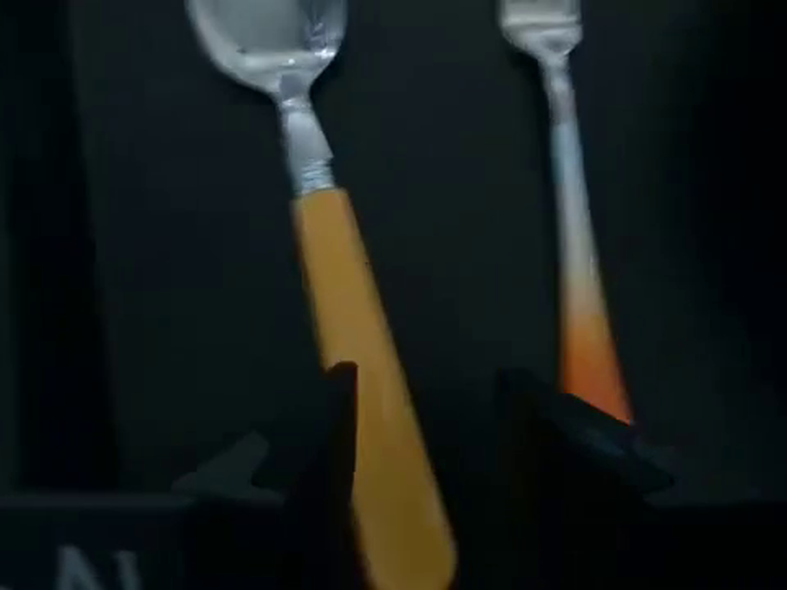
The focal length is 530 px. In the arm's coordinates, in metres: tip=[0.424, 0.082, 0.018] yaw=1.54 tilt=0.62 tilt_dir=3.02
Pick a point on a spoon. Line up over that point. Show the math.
Spoon: pixel (269, 38)
Spot straight below the gripper: (417, 402)
Error right in the picture ≈ -0.042 m
Error up in the picture ≈ 0.104 m
Picture right, in the arm's axes = (cos(yaw), sin(yaw)) = (cos(1.54), sin(1.54)) = (0.031, 1.000)
Picture up, in the arm's axes = (-sin(yaw), cos(yaw)) = (-1.000, 0.031)
Move = error right × picture right + error up × picture up = -0.042 × (0.031, 1.000) + 0.104 × (-1.000, 0.031) = (-0.105, -0.039) m
New position = tip + move = (0.424, 0.082) + (-0.105, -0.039) = (0.319, 0.043) m
Length of the move = √((-0.105)² + (-0.039)²) = 0.112 m
Lined up already (within 0.02 m)? 0.112 ≥ 0.02, so no
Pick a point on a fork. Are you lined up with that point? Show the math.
Fork: pixel (586, 377)
Spot straight below the gripper: (417, 402)
Error right in the picture ≈ 0.042 m
Error up in the picture ≈ 0.006 m
Picture right, in the arm's axes = (cos(yaw), sin(yaw)) = (cos(1.54), sin(1.54)) = (0.031, 1.000)
Picture up, in the arm's axes = (-sin(yaw), cos(yaw)) = (-1.000, 0.031)
Move = error right × picture right + error up × picture up = 0.042 × (0.031, 1.000) + 0.006 × (-1.000, 0.031) = (-0.005, 0.042) m
New position = tip + move = (0.424, 0.082) + (-0.005, 0.042) = (0.419, 0.124) m
Length of the move = √((-0.005)² + 0.042²) = 0.042 m
Lined up (within 0.02 m)? 0.042 ≥ 0.02, so no
